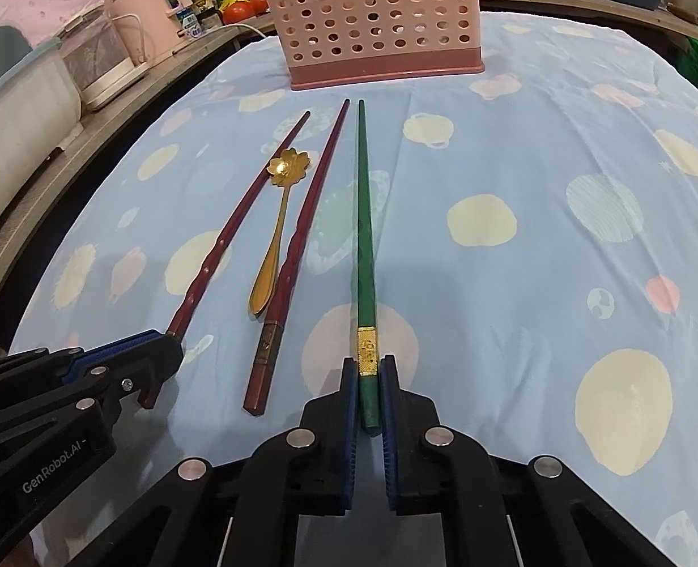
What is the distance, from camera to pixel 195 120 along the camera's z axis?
326 millimetres

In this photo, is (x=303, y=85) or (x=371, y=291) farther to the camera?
(x=303, y=85)

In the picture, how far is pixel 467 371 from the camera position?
11.9 cm

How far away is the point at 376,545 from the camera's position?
0.298 ft

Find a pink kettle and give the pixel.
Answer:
(152, 9)

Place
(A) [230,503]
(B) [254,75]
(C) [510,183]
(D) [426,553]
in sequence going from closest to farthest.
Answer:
(A) [230,503]
(D) [426,553]
(C) [510,183]
(B) [254,75]

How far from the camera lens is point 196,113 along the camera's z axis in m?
0.338

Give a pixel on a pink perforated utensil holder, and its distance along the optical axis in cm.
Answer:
[373,4], 22.2 cm

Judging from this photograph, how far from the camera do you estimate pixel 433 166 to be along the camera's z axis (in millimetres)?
186

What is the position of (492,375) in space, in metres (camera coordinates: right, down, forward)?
(0.051, 0.033, 0.116)

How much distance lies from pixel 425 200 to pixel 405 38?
181mm

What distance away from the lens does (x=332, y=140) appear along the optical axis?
0.737ft

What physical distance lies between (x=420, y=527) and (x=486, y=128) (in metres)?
0.216

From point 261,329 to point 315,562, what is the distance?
0.325 ft

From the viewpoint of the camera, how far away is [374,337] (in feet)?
0.427

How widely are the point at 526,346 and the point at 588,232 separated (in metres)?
0.070

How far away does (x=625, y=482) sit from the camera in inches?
3.04

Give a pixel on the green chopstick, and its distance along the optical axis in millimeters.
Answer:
(364, 218), 173 millimeters

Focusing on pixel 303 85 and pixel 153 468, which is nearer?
pixel 153 468

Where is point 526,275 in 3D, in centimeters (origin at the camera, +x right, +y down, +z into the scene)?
(7.4, -0.4, 13.4)

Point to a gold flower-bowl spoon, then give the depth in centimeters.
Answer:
(277, 225), 19.0 centimeters
